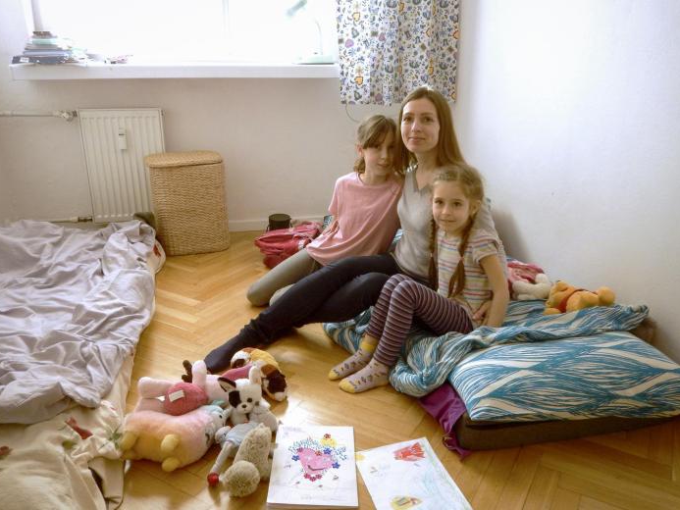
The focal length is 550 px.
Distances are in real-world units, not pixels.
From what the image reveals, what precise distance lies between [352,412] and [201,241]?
1.57 metres

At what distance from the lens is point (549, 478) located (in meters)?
1.42

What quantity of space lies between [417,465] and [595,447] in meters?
0.52

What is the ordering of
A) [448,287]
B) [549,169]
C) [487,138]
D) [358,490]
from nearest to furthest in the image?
1. [358,490]
2. [448,287]
3. [549,169]
4. [487,138]

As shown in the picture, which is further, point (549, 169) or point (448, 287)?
point (549, 169)

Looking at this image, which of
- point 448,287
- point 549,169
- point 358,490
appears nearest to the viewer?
point 358,490

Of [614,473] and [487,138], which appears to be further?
[487,138]

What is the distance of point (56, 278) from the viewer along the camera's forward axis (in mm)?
2191

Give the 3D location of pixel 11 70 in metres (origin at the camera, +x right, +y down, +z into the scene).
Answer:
(-1.59, -0.90, 2.67)

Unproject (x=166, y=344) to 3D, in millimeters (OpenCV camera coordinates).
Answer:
(-638, 330, 2015)

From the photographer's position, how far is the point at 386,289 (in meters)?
1.78

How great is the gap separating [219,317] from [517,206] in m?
1.41

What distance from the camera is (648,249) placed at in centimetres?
179

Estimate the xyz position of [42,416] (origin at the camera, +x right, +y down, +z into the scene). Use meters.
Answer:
(-0.72, 0.39, 1.33)

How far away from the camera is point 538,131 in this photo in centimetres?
232

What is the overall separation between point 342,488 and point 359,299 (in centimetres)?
70

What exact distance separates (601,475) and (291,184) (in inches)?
90.9

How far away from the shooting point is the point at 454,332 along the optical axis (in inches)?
68.4

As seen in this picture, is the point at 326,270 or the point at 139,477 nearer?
the point at 139,477

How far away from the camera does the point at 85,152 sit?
2.88 metres

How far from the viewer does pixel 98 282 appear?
2.13 m

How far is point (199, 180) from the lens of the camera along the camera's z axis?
9.18ft

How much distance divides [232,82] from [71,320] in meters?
1.67
